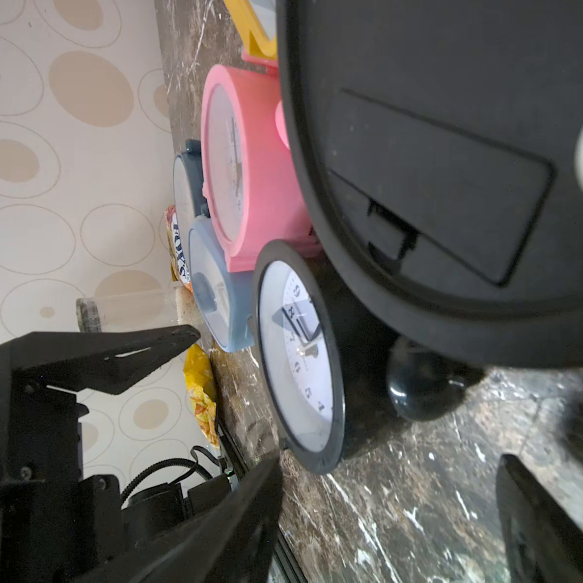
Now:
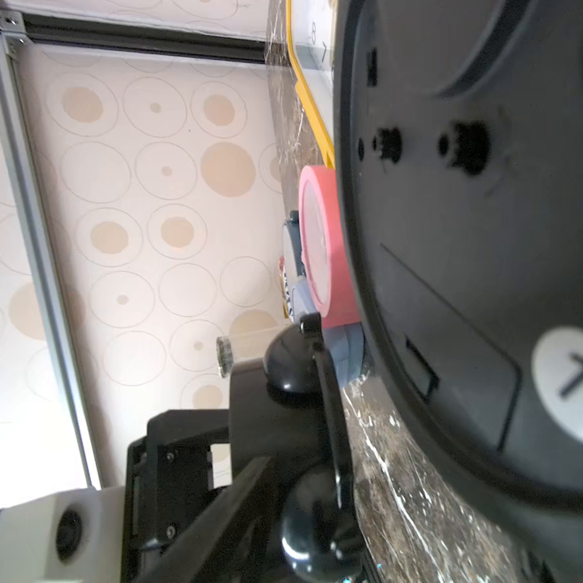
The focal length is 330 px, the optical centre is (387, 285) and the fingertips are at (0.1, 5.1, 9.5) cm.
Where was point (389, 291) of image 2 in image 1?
[349, 151]
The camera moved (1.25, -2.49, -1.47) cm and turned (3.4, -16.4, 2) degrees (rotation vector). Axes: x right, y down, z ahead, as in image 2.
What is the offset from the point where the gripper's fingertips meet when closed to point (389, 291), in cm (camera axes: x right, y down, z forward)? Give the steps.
Match in image 1: (349, 151)
Lens distortion: small
Without the rotation = (349, 151) rotated by (-3.4, 16.4, -2) degrees = (440, 172)
Parallax in y = 172 - 291 = -119 px
Pixels from centre = 172 - 285 = -113 px
Depth = (focal length × move down - pixels from centre × move ahead) / parallax = (330 × (-2.49) - (-113) × (-1.47)) / (-119) = (-821.7 - 166.11) / (-119) = -987.81 / (-119) = 8.3 cm
Right of the camera = (x - centre x) × depth / focal length = (389 - 387) × 8.3 / 330 = 0.1 cm
Down from the camera = (y - centre y) × depth / focal length = (291 - 285) × 8.3 / 330 = 0.2 cm
Offset = (right, down, depth) - fingertips = (0.1, 0.2, 8.3) - (0.1, 5.1, 9.5) = (0.0, -4.9, -1.2) cm
Between the fingers? no
